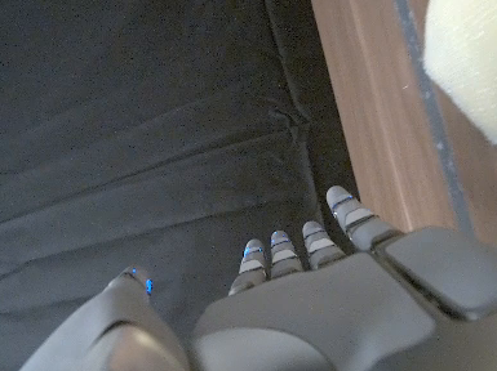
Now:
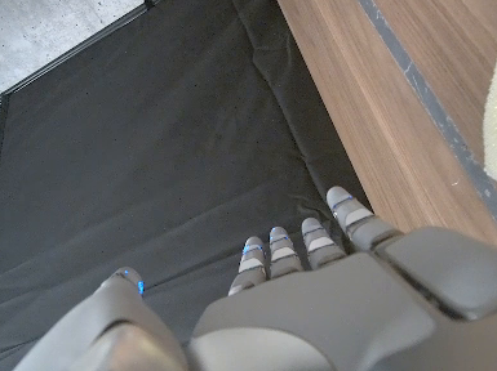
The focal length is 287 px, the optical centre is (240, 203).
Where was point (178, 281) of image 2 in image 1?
[148, 174]
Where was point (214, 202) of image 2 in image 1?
[186, 99]
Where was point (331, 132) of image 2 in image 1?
[312, 31]
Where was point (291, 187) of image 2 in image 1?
[264, 89]
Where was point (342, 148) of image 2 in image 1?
[321, 51]
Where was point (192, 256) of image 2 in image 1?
[163, 152]
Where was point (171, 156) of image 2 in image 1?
[141, 43]
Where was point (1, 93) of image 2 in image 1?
out of view
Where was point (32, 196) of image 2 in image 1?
out of view
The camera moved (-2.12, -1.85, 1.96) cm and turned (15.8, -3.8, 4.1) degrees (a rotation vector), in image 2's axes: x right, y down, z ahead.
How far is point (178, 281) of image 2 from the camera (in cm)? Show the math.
In image 1: (148, 174)
Lens distortion: small, but non-square pixels can throw off triangulation
Depth: about 50.1 cm
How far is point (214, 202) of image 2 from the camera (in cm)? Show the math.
In image 1: (186, 99)
Lens distortion: small, but non-square pixels can throw off triangulation
Depth: about 53.7 cm
